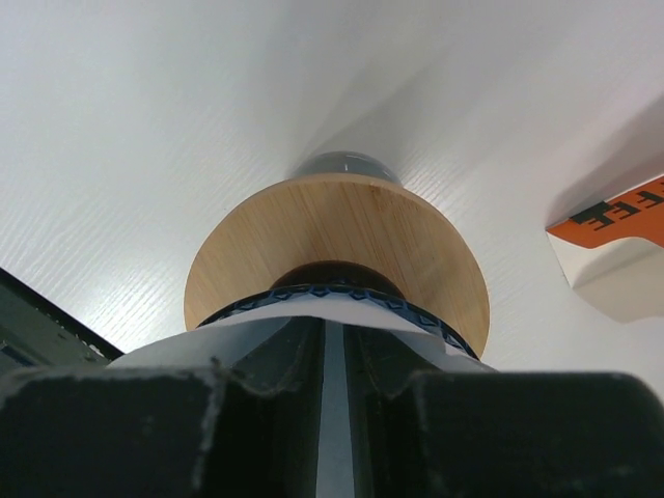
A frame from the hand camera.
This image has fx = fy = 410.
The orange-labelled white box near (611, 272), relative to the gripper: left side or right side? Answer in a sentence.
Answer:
In this image, the orange-labelled white box near (611, 272) sits on the gripper's right.
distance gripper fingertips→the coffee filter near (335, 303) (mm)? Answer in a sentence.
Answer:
The coffee filter near (335, 303) lies roughly 46 millimeters from the fingertips.
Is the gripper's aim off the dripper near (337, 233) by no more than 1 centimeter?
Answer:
no
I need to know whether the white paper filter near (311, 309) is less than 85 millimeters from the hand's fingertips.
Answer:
yes
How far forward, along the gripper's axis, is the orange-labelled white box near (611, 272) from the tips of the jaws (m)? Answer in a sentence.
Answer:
Along where the gripper points, the separation between its tips and the orange-labelled white box near (611, 272) is 0.092 meters.
